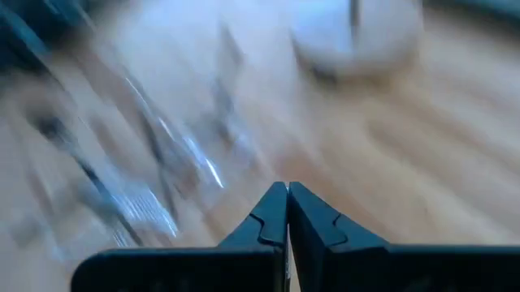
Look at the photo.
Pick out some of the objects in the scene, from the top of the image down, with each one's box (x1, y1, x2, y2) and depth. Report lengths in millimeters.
dark thin utensil: [28, 115, 143, 246], 374 mm
clear plastic packet: [105, 164, 178, 247], 286 mm

